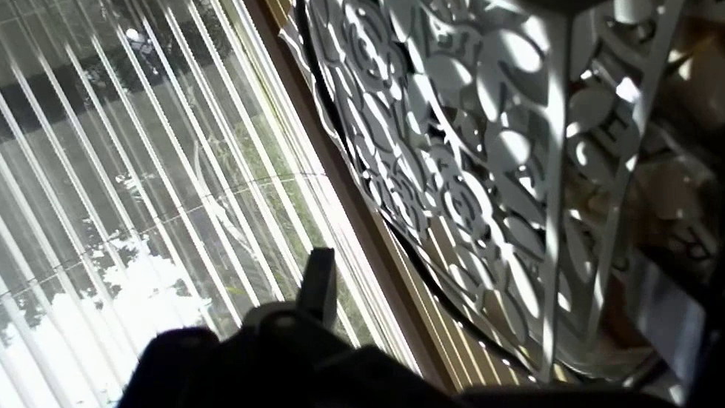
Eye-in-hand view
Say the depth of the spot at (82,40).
0.492 meters
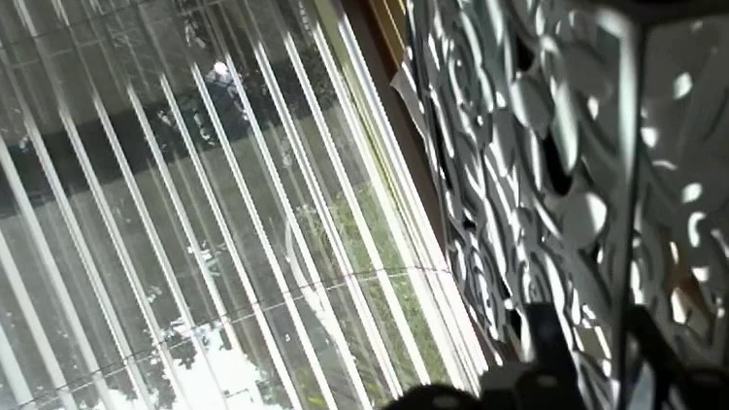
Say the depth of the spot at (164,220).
0.513 meters
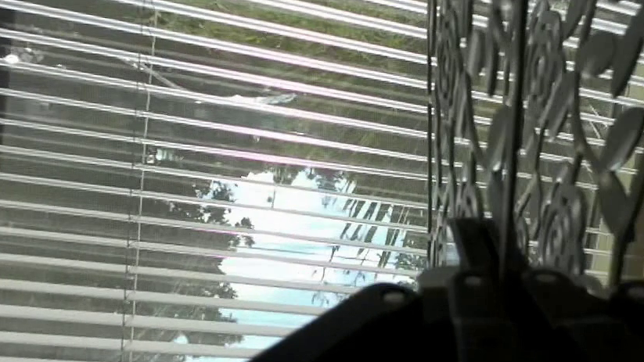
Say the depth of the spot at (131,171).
0.513 meters
